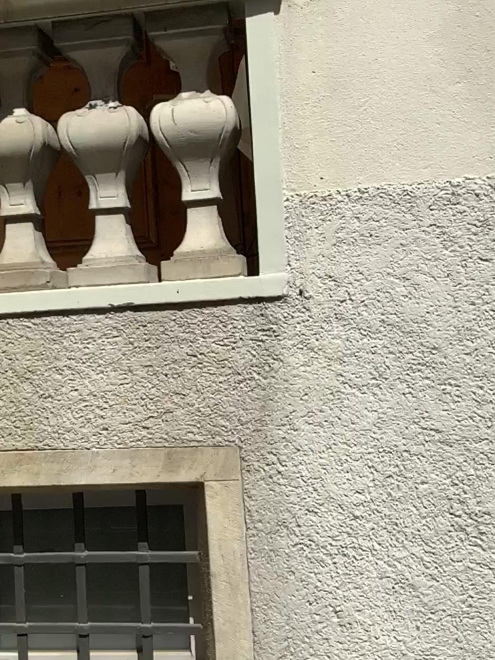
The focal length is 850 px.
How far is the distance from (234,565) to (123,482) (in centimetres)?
38

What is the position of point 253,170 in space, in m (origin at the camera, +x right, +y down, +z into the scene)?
(0.02, -0.44, 2.33)

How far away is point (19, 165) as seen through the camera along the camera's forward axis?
2390mm

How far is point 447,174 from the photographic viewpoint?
226 centimetres

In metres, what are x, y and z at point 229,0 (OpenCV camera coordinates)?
(-0.05, -0.91, 2.31)

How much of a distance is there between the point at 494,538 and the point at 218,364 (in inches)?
33.6

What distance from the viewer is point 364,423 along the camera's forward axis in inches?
90.2

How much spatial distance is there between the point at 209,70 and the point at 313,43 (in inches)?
12.5

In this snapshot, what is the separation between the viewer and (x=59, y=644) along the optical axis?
2578mm

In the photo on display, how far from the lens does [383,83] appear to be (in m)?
2.28

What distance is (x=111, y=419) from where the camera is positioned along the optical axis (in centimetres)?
237

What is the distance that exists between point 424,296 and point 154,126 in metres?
0.88

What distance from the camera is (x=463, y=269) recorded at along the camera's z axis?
2.26 meters

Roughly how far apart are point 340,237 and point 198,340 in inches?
18.9

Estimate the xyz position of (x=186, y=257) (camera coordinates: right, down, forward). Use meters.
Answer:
(-0.18, -0.21, 2.45)

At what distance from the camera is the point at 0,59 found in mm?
2426

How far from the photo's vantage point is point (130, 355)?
2365 millimetres

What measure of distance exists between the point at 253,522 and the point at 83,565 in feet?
1.97
